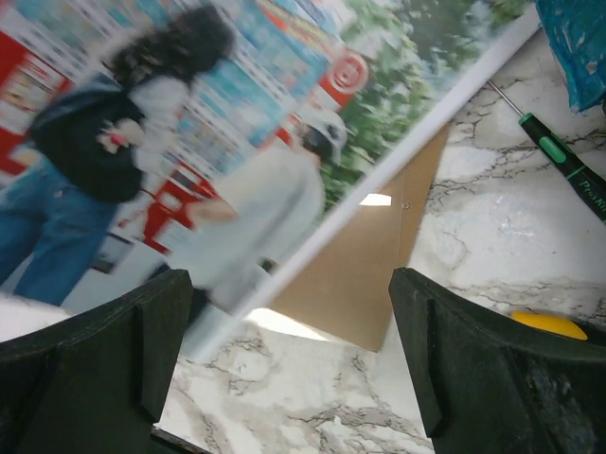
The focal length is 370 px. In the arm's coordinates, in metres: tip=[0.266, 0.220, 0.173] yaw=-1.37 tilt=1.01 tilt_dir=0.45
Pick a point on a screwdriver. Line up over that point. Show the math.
Screwdriver: at (585, 182)
Going straight down, the gripper lands at: (370, 269)
Offset right in the picture ≈ 0.143 m
Offset up in the picture ≈ 0.055 m
Picture right, in the arm's axes = (cos(yaw), sin(yaw)) = (cos(-1.37), sin(-1.37)) = (0.199, -0.980)
Picture up, in the arm's axes = (-sin(yaw), cos(yaw)) = (0.980, 0.199)
Move = offset right × picture right + offset up × picture up = 0.143 × (0.199, -0.980) + 0.055 × (0.980, 0.199) = (0.082, -0.129) m
Target = tip + move = (0.266, 0.220) + (0.082, -0.129) = (0.348, 0.091) m
Distance to move = √(0.082² + (-0.129)²) = 0.153 m
Already lined up (within 0.02 m)? 0.153 ≥ 0.02, so no
